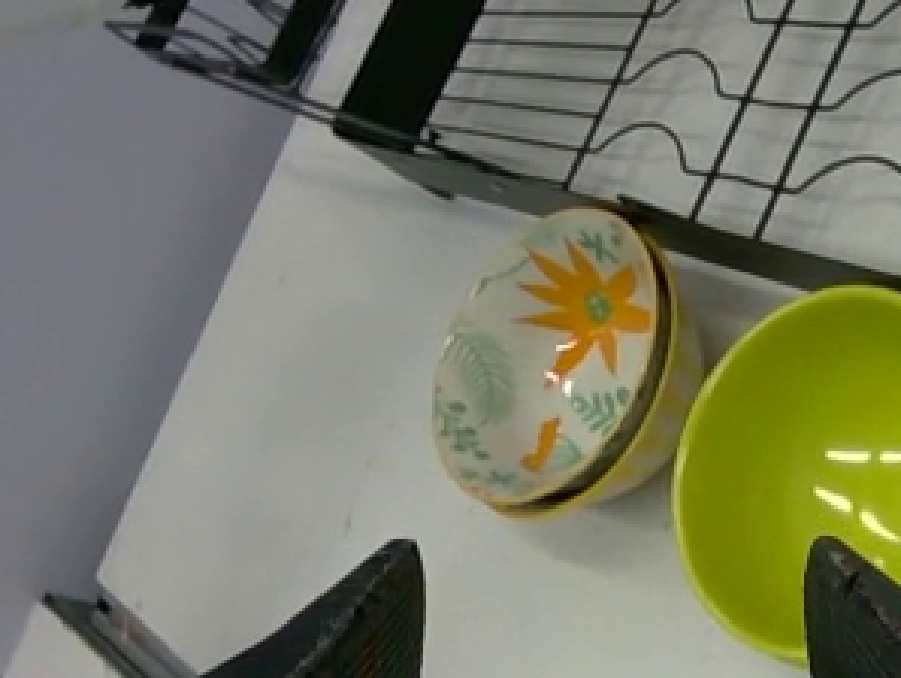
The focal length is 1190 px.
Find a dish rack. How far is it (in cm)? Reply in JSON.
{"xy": [829, 65], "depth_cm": 46.7}
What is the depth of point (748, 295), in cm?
48.4
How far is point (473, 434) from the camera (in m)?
0.489
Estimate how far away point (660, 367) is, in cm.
42.3
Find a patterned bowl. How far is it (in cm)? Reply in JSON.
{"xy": [548, 361], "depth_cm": 51.3}
